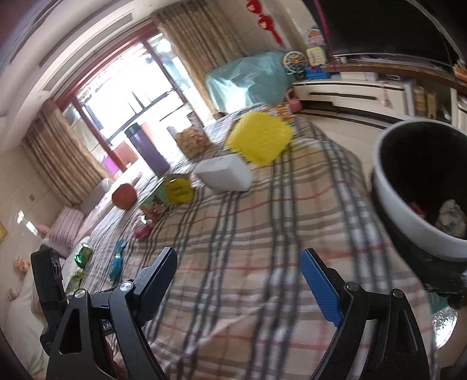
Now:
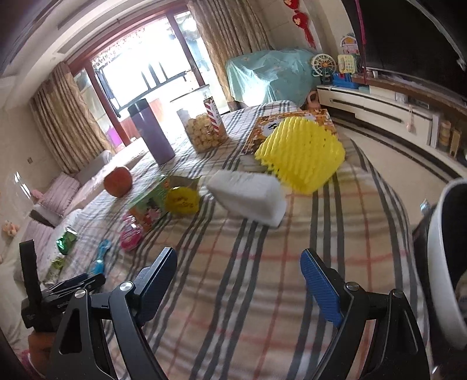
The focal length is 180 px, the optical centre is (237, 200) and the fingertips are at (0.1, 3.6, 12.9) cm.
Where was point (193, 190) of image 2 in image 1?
[186, 180]
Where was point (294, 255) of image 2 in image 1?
[260, 203]
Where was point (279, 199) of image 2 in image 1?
[245, 170]
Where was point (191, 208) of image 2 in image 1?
[187, 195]
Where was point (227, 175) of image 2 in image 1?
[206, 162]
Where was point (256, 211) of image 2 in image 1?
[231, 181]
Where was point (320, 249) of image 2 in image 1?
[277, 195]
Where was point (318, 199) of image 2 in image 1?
[276, 165]
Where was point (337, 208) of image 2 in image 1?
[290, 167]
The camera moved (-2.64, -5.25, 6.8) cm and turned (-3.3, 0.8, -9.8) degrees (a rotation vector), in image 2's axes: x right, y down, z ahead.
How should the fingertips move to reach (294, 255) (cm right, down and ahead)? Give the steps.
Same point in image 1: (260, 203)
Lens distortion: small
Without the rotation = (260, 203) rotated by (3.3, -0.8, 9.8) degrees = (258, 196)
Parallax in y = 196 - 255 = -59 px
Pixels from centre = 196 - 200 = -4 px
Depth = (focal length * move down - pixels from centre * move ahead) / parallax = (180 * (-5.25) - (-4) * 6.8) / (-59) = (-945 - (-27.2)) / (-59) = -917.8 / (-59) = 15.6 cm
Right of the camera ≈ 5.3 cm
Down from the camera ≈ 5.0 cm
Offset = (right, down, depth) - fingertips = (5.3, 5.0, 15.6) - (0.1, 3.6, 12.9) = (5.2, 1.4, 2.7) cm
Between the fingers? no
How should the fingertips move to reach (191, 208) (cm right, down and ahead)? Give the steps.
Same point in image 1: (187, 195)
Lens distortion: small
Without the rotation = (187, 195) rotated by (3.3, -0.8, 9.8) degrees = (187, 176)
Parallax in y = 176 - 208 = -32 px
Pixels from centre = 176 - 200 = -24 px
Depth = (focal length * move down - pixels from centre * move ahead) / parallax = (180 * (-5.25) - (-24) * 6.8) / (-32) = (-945 - (-163.2)) / (-32) = -781.8 / (-32) = 24.4 cm
Right of the camera ≈ -6.4 cm
Down from the camera ≈ 1.1 cm
Offset = (right, down, depth) - fingertips = (-6.4, 1.1, 24.4) - (0.1, 3.6, 12.9) = (-6.5, -2.5, 11.5) cm
Between the fingers? no
